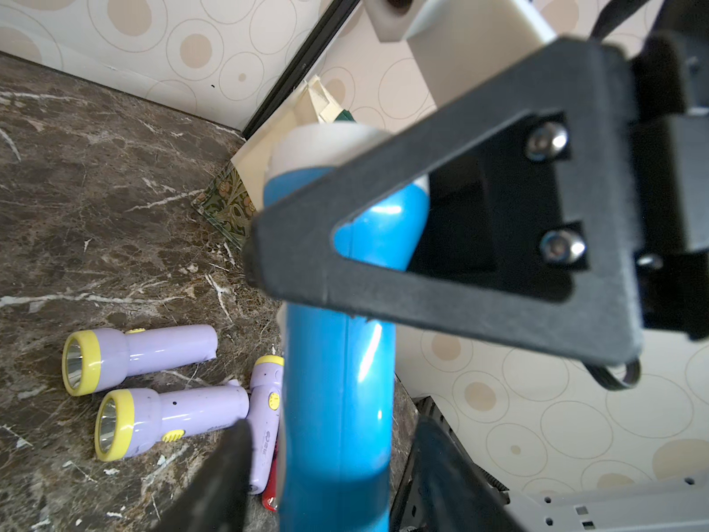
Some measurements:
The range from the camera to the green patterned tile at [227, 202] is forty-three centimetres.
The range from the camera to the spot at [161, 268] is thirty-four centimetres.
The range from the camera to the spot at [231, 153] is sixty centimetres.
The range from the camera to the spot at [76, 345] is twenty-one centimetres.
